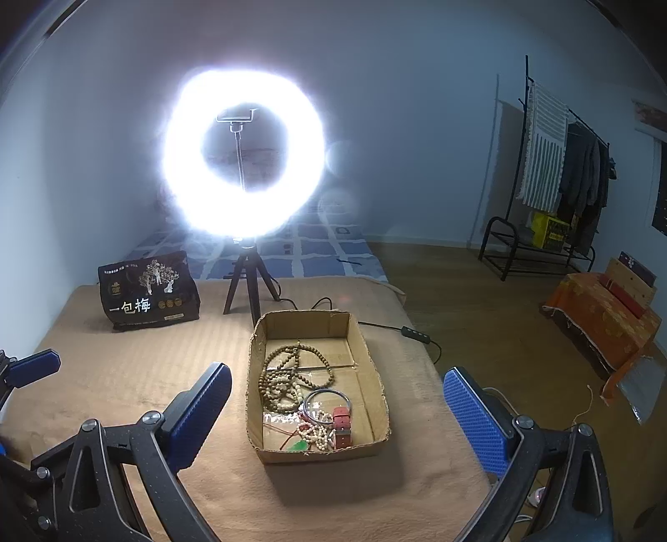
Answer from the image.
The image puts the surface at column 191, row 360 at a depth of 16.2 in.
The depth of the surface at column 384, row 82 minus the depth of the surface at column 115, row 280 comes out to 33.9 in.
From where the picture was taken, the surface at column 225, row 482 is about 9.4 in away.
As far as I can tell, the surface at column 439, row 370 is 35.1 in from the camera.
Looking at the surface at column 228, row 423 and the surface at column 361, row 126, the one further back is the surface at column 361, row 126.
